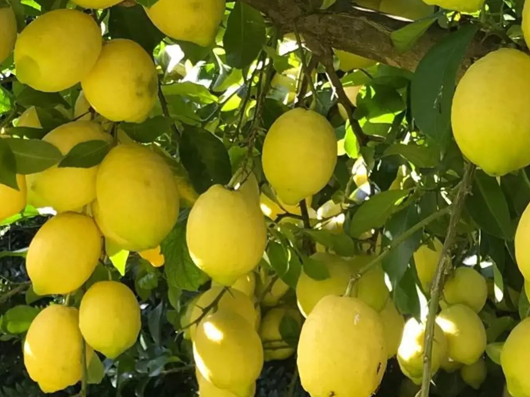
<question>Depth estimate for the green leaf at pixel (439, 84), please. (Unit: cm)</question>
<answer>96.6 cm</answer>
